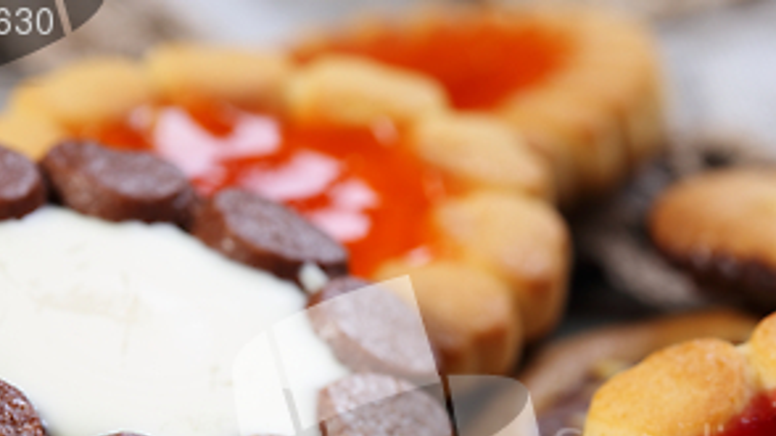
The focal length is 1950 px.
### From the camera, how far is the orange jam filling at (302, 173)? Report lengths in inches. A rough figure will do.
10 inches.

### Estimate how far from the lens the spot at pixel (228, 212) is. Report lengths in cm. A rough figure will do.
20 centimetres.

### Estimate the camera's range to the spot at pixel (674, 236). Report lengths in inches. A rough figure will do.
10 inches.

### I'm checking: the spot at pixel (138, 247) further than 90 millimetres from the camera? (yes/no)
Yes.

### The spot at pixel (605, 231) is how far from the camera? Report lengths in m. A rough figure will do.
0.28 metres.

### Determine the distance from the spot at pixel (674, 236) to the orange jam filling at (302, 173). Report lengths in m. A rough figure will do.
0.05 metres.

